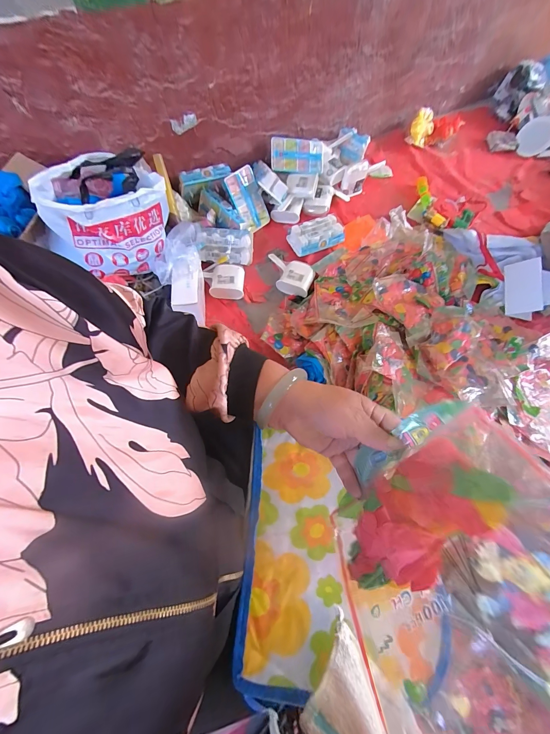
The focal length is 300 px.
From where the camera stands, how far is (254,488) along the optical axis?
36.0 centimetres

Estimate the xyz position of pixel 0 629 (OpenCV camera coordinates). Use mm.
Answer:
(-115, 110, 125)

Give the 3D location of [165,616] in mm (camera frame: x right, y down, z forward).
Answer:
(-64, 145, 173)

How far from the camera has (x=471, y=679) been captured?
559 mm

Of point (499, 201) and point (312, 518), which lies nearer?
point (312, 518)

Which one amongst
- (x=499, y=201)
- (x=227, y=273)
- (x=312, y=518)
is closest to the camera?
(x=312, y=518)

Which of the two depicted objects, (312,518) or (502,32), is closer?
(312,518)

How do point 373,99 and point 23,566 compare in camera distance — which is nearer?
point 23,566

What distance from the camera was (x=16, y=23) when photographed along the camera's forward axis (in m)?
0.598

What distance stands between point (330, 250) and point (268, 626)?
1011mm

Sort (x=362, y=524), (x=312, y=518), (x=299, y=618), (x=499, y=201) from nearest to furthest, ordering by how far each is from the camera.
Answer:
(x=362, y=524)
(x=299, y=618)
(x=312, y=518)
(x=499, y=201)

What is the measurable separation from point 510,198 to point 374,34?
79.4cm

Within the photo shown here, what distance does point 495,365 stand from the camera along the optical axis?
83.4cm

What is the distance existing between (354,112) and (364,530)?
4.646ft

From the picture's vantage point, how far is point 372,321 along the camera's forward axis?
84.9 centimetres

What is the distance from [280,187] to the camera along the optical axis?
39.25 inches

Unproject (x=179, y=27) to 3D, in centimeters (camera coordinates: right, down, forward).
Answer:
(-22.6, -80.6, 70.5)

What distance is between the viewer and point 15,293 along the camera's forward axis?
0.518ft

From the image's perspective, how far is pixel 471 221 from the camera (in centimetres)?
113.9

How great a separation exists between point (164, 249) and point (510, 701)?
1.230 m

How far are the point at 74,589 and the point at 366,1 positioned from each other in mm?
1389

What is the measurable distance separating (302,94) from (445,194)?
0.654 meters

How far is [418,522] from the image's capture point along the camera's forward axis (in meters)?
0.229
